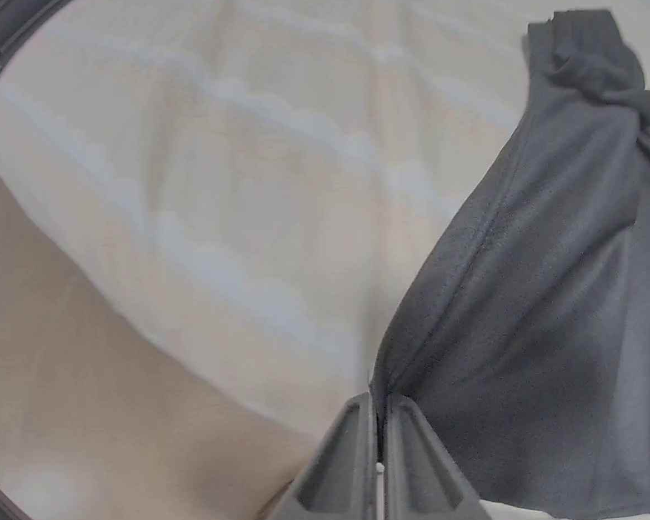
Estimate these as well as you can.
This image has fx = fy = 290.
> Measure the spot at (426, 270) to the spot at (181, 137), straight line. In centimetres, please.
12.5
> Measure the spot at (499, 196) to the spot at (423, 66), straight line. In centimetres, please.
9.0
> Measure the spot at (197, 341) to the spot at (503, 72), straight line. In centimetres, please.
21.6
> Is the spot at (499, 196) more than 8 centimetres from where the picture was taken?
yes
> Report the depth value at the spot at (197, 341). In centimetres, please.
11.4
> Give me the range from the camera to the spot at (423, 66). In centimetres, please.
13.6
> depth of the spot at (216, 151)
In centimetres, please.
12.3
> I wonder if the spot at (426, 270) is further away from the camera than the spot at (503, 72).
no
